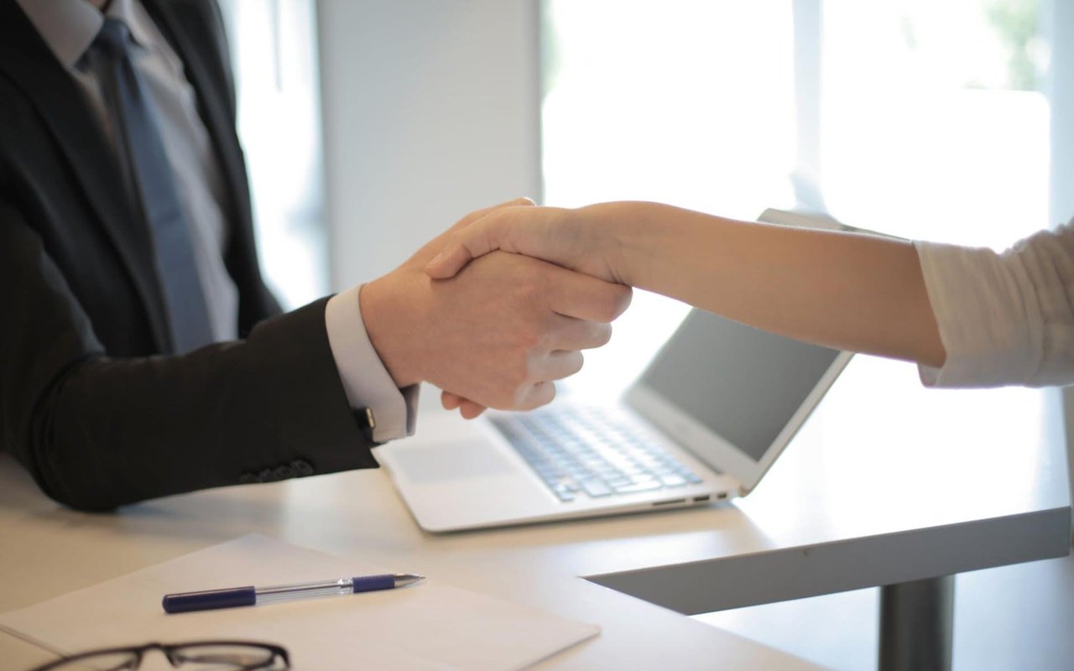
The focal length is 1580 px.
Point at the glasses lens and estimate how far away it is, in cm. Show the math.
Location: (228, 657)
Edges: (172, 655), (286, 664)
Apparent size = √((286 - 172)² + (664 - 655)²) = 114 px
Physical size ≈ 5.3 cm
Depth = focal length × physical size / apparent size = 1580 × 5.3 / 114 = 73.5 cm
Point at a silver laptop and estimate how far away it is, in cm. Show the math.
Location: (628, 439)
Edges: (405, 501), (847, 362)
Apparent size = √((847 - 405)² + (501 - 362)²) = 463 px
Physical size ≈ 29.3 cm
Depth = focal length × physical size / apparent size = 1580 × 29.3 / 463 = 100.0 cm
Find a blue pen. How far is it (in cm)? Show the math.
Location: (284, 593)
Edges: (162, 604), (424, 578)
Apparent size = √((424 - 162)² + (604 - 578)²) = 263 px
Physical size ≈ 13.2 cm
Depth = focal length × physical size / apparent size = 1580 × 13.2 / 263 = 79.3 cm
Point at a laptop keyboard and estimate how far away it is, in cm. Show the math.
Location: (590, 453)
Edges: (493, 425), (699, 481)
Apparent size = √((699 - 493)² + (481 - 425)²) = 213 px
Physical size ≈ 13.8 cm
Depth = focal length × physical size / apparent size = 1580 × 13.8 / 213 = 102.4 cm
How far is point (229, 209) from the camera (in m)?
1.335
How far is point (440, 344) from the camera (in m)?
0.963
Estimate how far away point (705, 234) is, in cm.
90.3
